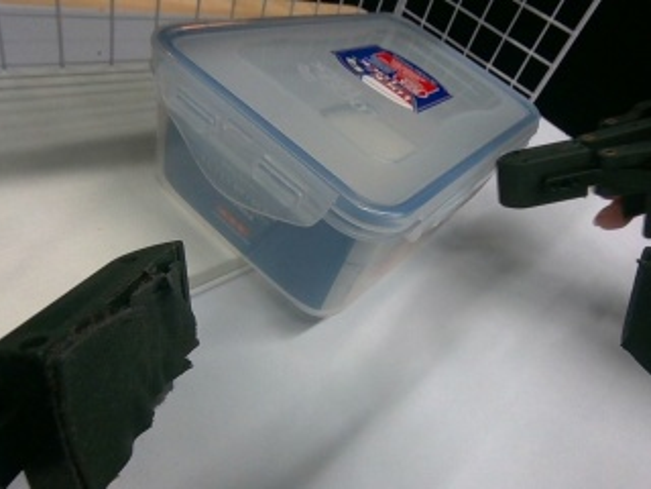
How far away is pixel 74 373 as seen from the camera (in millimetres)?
58

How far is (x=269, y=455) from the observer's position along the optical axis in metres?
0.158

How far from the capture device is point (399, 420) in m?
0.182

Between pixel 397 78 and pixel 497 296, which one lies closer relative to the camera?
pixel 397 78

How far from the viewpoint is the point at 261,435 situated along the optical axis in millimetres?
162

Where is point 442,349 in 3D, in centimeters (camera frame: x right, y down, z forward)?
(5.8, 5.2, 21.5)

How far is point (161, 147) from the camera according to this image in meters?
0.196

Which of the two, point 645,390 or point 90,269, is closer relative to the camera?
point 90,269

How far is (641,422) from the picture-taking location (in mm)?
220

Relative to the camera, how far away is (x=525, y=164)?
0.190 metres

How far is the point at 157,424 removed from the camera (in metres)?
0.155

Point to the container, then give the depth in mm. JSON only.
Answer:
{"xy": [342, 131], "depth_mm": 164}

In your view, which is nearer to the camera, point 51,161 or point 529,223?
point 51,161

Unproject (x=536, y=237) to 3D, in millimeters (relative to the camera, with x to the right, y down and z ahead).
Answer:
(156, -5, 313)

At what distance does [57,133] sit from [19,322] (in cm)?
10.4

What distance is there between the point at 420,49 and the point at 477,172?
4.11 inches

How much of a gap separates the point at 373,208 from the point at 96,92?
19.0 centimetres

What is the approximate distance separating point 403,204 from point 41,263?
0.132 metres
